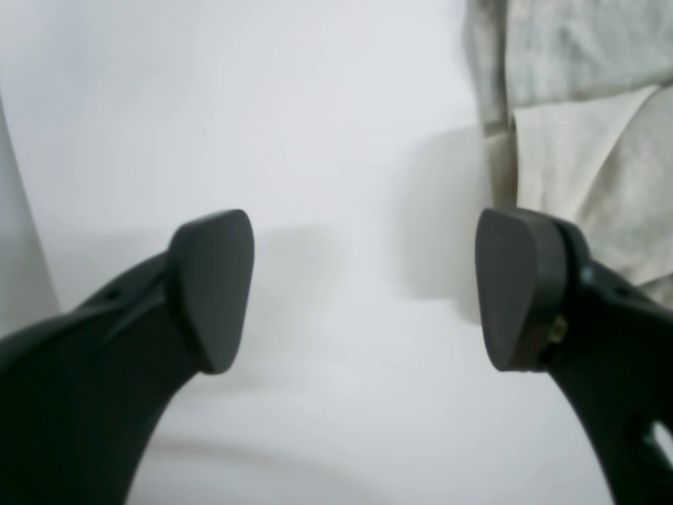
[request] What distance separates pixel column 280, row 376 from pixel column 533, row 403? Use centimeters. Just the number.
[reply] 13.9
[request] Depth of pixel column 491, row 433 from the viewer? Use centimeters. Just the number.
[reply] 18.1
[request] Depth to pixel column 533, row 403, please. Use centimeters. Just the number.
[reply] 17.1
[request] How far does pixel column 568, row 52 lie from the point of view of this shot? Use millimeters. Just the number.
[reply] 146
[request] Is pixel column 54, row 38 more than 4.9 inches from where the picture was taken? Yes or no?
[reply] Yes.
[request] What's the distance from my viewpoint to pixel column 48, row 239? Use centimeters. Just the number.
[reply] 29.4
